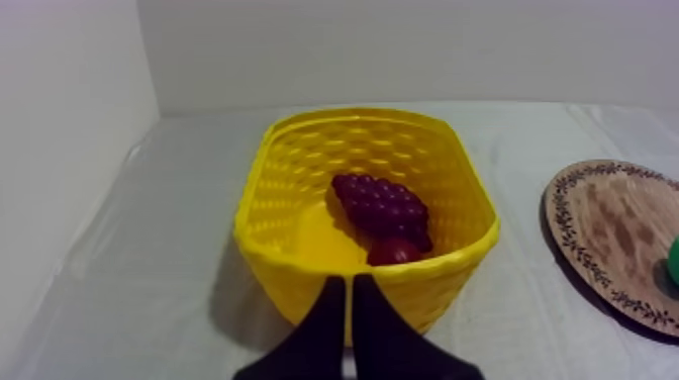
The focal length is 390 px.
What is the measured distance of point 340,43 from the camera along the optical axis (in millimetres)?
625

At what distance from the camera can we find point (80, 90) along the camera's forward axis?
1.484ft

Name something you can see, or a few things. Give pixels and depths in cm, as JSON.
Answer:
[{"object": "small red fruit", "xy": [392, 253], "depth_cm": 31.7}]

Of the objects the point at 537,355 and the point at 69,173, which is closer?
the point at 537,355

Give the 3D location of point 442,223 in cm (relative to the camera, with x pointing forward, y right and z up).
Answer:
(34.8, 9.4, -2.8)

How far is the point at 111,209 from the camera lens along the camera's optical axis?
1.569 feet

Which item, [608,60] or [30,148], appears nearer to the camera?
[30,148]

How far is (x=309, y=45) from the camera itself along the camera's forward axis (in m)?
0.628

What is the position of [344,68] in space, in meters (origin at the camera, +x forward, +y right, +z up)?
(0.650, 0.008, 0.215)

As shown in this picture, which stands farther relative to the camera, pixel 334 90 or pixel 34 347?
pixel 334 90

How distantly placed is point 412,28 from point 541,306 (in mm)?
486

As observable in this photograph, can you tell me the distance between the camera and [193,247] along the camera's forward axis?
15.89 inches

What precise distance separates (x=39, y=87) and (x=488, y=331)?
0.556 metres

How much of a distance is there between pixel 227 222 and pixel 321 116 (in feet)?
0.522

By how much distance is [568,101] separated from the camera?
25.78 inches

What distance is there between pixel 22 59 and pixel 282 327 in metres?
0.424

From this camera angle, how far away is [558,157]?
477 mm

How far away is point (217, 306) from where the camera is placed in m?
0.334
